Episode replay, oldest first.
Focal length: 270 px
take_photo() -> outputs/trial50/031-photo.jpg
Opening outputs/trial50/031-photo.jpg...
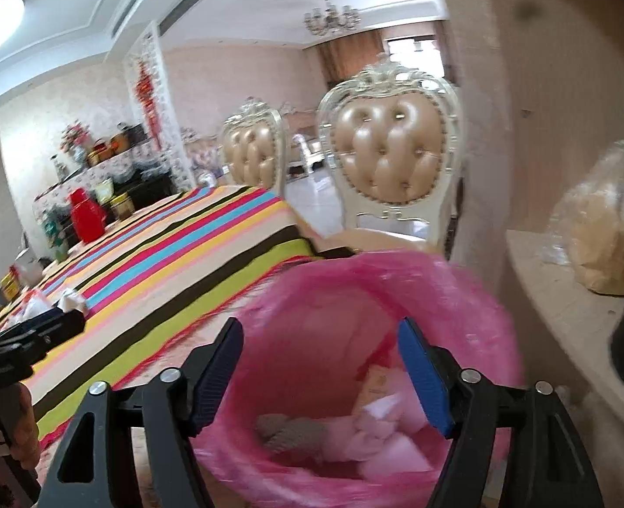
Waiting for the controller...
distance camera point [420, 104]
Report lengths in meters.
Point [420, 104] sits 0.701 metres from the camera.

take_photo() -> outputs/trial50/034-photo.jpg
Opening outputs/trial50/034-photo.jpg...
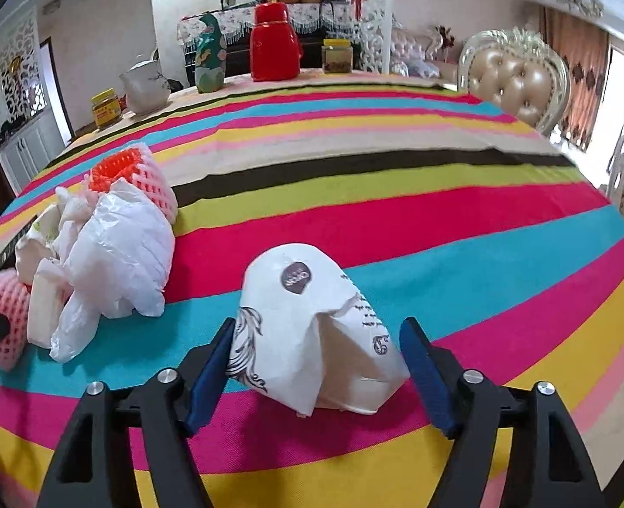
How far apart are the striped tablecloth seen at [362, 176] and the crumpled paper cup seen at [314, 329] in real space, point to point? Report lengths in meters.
The 3D distance between the striped tablecloth seen at [362, 176] and the crumpled paper cup seen at [314, 329] comes to 0.195 metres.

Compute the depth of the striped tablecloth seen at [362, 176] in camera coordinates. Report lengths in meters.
As far as I can tell, the striped tablecloth seen at [362, 176] is 0.252 metres from the camera.

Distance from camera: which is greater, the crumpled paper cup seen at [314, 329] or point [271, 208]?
In terms of distance to the camera, between the crumpled paper cup seen at [314, 329] and point [271, 208] the larger belongs to point [271, 208].

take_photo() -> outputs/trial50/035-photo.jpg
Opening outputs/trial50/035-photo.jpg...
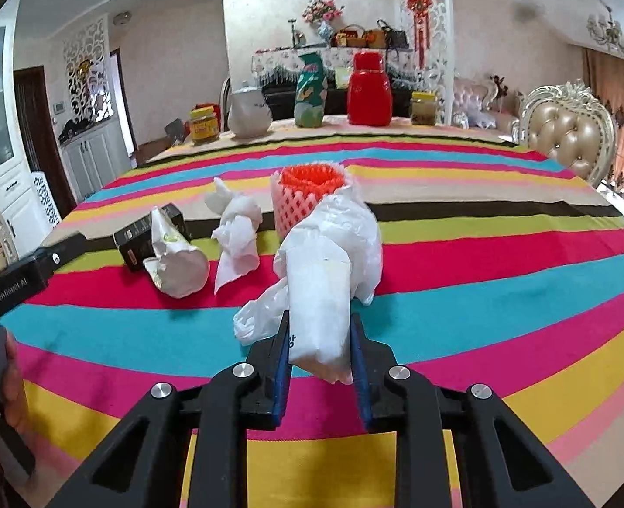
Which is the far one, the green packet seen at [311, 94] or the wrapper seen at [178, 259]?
Of the pair the green packet seen at [311, 94] and the wrapper seen at [178, 259], the one farther out is the green packet.

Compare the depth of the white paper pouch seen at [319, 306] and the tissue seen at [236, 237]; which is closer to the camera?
Of the white paper pouch seen at [319, 306] and the tissue seen at [236, 237], nearest the camera position is the white paper pouch.

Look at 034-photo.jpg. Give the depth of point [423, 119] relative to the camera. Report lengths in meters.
As far as I can tell, point [423, 119] is 0.380 metres from the camera.

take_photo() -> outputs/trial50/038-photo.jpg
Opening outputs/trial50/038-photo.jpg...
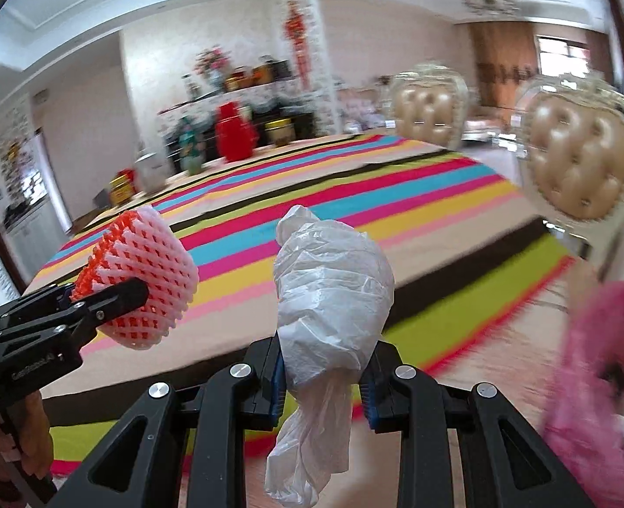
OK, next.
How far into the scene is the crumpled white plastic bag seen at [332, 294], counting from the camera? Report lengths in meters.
From the viewpoint of this photo, the crumpled white plastic bag seen at [332, 294] is 0.092 metres away.

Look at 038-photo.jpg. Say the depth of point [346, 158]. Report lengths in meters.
In camera coordinates, point [346, 158] has a depth of 0.704 metres.

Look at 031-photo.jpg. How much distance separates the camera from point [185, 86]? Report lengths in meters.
From where the picture was taken, point [185, 86] is about 2.958 metres away.

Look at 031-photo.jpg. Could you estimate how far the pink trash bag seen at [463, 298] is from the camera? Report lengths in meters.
Measured from the camera, the pink trash bag seen at [463, 298] is 0.201 metres away.

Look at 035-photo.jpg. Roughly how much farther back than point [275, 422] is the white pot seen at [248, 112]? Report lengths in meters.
The additional distance from the camera to the white pot seen at [248, 112], beyond point [275, 422], is 0.579 metres.

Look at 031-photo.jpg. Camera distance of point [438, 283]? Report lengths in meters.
Point [438, 283] is at a depth of 0.224 metres.

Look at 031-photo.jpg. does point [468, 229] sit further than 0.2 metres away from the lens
Yes

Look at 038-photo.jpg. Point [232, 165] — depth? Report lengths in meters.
The camera sees point [232, 165] at a depth of 0.914 metres.

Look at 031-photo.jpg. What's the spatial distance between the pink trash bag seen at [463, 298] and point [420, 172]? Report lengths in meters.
The estimated distance from point [420, 172] to the pink trash bag seen at [463, 298] is 0.684 metres.

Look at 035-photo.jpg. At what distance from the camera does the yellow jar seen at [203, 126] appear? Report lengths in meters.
The distance between the camera and the yellow jar seen at [203, 126] comes out to 0.704 metres.

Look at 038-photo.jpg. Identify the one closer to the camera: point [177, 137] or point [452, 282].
Checking point [177, 137] against point [452, 282], the one with less depth is point [452, 282].

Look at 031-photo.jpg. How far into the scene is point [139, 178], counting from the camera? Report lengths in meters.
Relative to the camera, point [139, 178] sits at a depth of 2.428 metres.

